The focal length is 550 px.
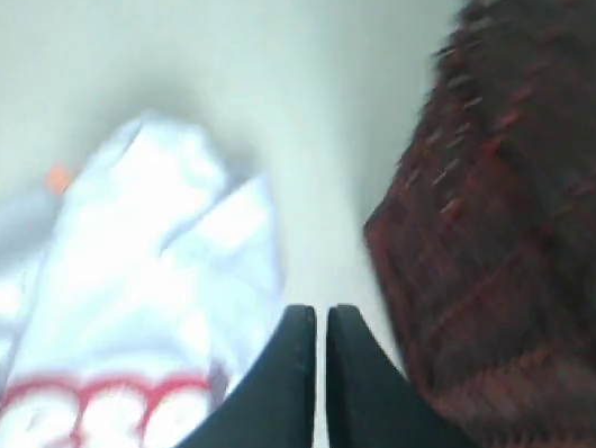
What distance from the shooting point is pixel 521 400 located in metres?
0.243

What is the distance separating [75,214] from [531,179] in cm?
26.5

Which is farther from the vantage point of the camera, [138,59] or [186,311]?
[138,59]

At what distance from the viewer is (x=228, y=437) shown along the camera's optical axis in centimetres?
7.2

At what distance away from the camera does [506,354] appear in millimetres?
246

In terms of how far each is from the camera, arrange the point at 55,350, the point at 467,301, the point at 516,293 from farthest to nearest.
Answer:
the point at 55,350, the point at 467,301, the point at 516,293

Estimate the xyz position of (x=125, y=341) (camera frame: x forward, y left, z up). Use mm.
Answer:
(332, 100, -68)

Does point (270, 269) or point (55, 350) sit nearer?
point (55, 350)

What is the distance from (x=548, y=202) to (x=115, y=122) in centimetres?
35.1

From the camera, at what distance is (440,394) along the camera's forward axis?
0.329m

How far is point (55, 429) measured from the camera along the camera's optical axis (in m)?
0.300

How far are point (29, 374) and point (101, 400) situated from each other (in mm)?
40

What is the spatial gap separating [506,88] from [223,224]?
220 mm

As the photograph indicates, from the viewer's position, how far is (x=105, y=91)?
1.502 ft

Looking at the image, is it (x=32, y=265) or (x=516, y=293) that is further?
(x=32, y=265)

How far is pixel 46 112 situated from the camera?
440 millimetres

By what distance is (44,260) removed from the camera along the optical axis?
0.337 metres

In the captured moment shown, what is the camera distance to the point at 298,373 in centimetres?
8.9

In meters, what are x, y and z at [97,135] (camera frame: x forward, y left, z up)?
(0.436, 0.156, 0.069)

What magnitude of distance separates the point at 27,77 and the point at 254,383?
1.469 ft

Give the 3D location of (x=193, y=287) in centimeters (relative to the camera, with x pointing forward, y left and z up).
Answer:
(35.0, 6.4, -3.9)

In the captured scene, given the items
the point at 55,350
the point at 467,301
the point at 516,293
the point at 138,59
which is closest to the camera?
the point at 516,293

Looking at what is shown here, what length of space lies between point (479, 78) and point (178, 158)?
22.0 cm
